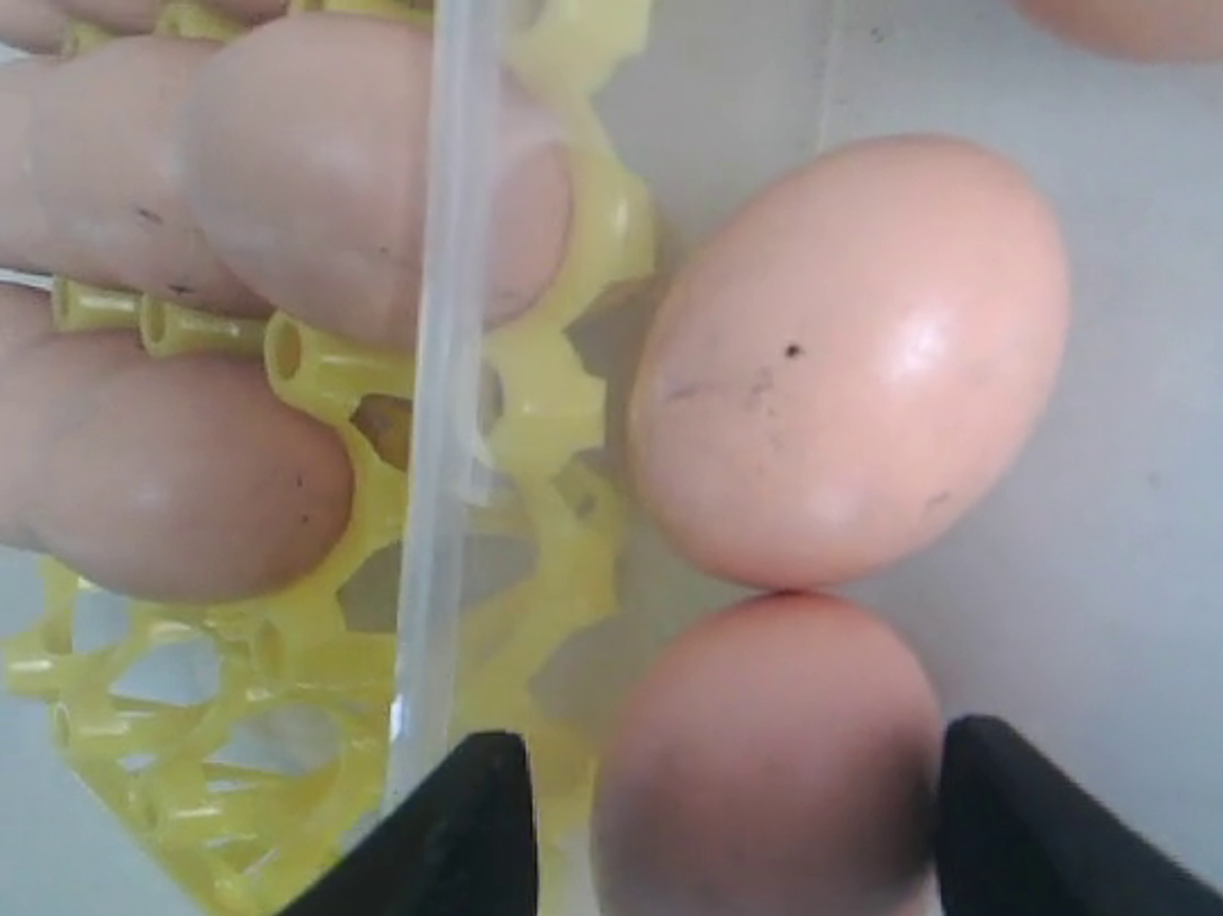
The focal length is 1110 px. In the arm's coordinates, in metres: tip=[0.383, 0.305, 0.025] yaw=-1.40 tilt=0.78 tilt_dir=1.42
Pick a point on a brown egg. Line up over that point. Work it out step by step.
Brown egg: pixel (308, 201)
Spot straight below the gripper: (732, 809)
Gap right in the image ≈ -0.056 m
Gap up in the image ≈ 0.066 m
Image right, in the arm's axes = (cos(yaw), sin(yaw)) = (cos(-1.40), sin(-1.40)) = (0.170, -0.985)
Image up, in the arm's axes = (-sin(yaw), cos(yaw)) = (0.985, 0.170)
Move = gap right × image right + gap up × image up = -0.056 × (0.170, -0.985) + 0.066 × (0.985, 0.170) = (0.055, 0.066) m
New position = tip + move = (0.383, 0.305) + (0.055, 0.066) = (0.438, 0.371) m
Distance to move = √(0.055² + 0.066²) = 0.086 m
Lined up before moving (within 0.02 m)? 0.086 ≥ 0.02, so no
